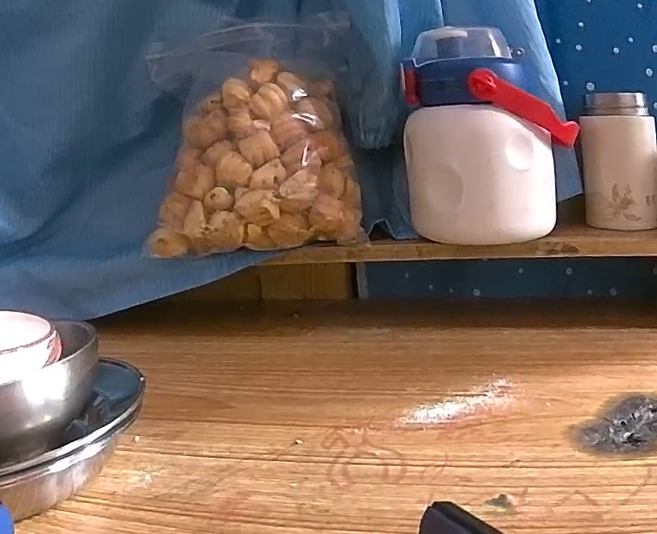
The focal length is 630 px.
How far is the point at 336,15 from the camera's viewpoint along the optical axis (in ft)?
1.74

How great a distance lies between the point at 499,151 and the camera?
424 millimetres

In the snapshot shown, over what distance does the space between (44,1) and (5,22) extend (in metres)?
0.04

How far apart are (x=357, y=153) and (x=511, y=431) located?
11.50 inches

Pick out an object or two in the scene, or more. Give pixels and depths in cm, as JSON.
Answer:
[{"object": "low wooden shelf", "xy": [594, 247], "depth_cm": 44.9}, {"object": "worn wooden table", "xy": [380, 444], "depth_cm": 29.3}]

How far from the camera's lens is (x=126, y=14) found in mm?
526

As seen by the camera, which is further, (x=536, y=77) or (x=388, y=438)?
(x=536, y=77)

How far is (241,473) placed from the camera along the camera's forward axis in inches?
10.67

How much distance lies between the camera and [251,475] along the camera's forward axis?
0.880ft

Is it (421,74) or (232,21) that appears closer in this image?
(421,74)

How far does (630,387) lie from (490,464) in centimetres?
13.0

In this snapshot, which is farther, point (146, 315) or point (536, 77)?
point (146, 315)

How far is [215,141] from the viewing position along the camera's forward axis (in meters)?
0.49

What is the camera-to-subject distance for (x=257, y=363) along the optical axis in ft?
1.42

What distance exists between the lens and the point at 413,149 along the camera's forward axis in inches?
18.35

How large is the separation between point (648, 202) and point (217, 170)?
345 millimetres

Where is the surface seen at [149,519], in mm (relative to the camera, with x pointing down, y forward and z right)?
(101, 232, -70)

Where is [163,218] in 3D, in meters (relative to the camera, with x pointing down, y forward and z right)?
(-0.040, 0.490, -0.129)
